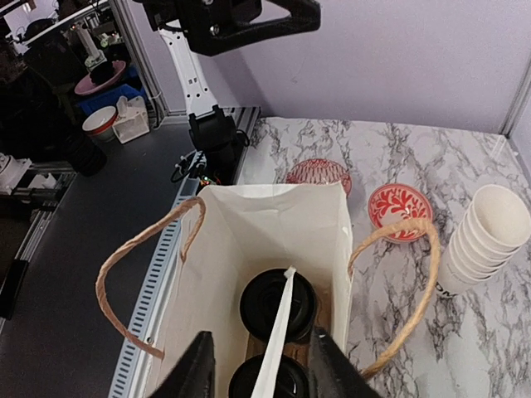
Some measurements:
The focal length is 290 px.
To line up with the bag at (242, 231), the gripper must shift left.
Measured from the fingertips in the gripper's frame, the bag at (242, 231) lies 2 cm left, 7 cm down and 18 cm forward.
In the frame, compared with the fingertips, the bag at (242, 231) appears higher.
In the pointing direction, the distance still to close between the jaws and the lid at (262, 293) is 17 cm.
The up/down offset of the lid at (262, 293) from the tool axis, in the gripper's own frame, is 15 cm down.
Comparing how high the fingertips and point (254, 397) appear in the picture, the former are higher.
